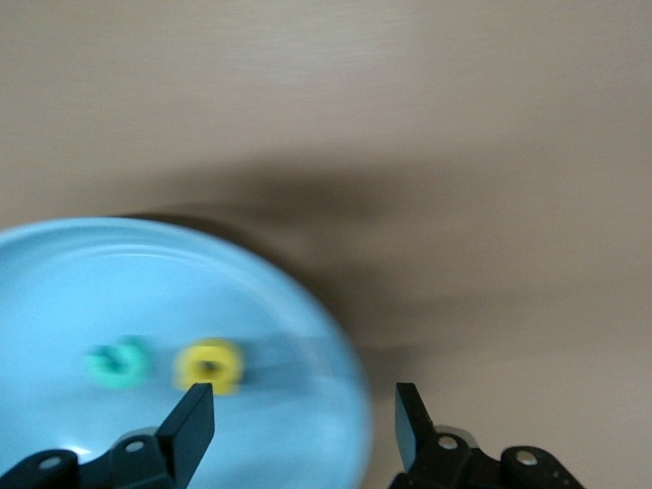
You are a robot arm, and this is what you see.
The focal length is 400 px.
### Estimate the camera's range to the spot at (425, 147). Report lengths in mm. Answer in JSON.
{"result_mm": 162}

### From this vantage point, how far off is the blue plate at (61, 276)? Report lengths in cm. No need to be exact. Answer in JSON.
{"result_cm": 17}

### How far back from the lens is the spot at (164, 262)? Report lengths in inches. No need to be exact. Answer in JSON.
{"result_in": 7}

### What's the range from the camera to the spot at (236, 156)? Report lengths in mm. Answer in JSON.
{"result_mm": 160}

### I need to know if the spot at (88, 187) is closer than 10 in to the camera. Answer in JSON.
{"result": true}

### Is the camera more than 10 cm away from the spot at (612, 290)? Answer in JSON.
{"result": true}

